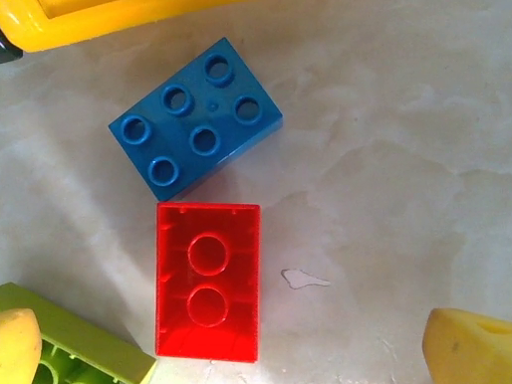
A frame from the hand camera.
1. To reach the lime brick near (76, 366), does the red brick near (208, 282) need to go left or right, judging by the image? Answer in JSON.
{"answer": "left"}
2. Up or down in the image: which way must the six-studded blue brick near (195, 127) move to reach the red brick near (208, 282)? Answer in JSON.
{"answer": "down"}
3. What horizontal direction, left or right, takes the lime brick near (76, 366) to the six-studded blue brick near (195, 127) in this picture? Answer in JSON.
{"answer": "right"}
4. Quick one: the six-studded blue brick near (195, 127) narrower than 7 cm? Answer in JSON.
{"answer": true}
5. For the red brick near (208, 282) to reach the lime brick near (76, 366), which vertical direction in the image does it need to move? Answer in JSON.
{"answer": "down"}
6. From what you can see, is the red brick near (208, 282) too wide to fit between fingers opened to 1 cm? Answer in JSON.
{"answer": true}
